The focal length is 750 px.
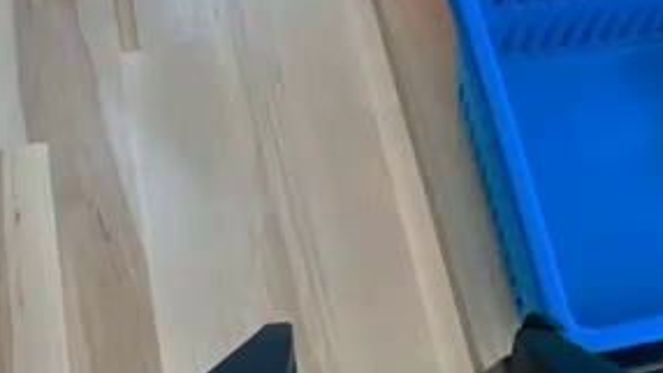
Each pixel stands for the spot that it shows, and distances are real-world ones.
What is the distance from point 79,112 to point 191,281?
117 millimetres

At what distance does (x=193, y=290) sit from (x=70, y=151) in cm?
10.4

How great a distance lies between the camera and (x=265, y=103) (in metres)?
0.429

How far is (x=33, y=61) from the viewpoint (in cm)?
43.1

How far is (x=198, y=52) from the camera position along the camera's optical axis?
1.444 feet

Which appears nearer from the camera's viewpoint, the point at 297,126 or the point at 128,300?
the point at 128,300

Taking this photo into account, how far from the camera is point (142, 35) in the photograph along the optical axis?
44.2 centimetres

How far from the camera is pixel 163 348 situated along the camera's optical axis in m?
0.373

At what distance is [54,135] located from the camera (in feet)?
1.361

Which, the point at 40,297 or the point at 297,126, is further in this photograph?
the point at 297,126

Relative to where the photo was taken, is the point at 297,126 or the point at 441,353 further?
the point at 297,126

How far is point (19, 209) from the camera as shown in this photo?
397 mm

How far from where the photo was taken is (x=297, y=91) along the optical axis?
0.434m

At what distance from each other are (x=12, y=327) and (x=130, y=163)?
0.341 feet

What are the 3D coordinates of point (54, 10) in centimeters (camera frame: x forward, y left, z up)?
(44.5, 16.1, 10.2)

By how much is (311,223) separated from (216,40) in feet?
0.411

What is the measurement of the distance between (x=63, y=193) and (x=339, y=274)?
0.153 metres

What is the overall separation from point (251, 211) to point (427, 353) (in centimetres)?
11.9

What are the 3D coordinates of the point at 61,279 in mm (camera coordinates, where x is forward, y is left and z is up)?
(384, 138, -48)

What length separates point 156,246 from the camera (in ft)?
1.291

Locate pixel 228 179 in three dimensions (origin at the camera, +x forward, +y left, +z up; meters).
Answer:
(0.410, 0.056, 0.003)
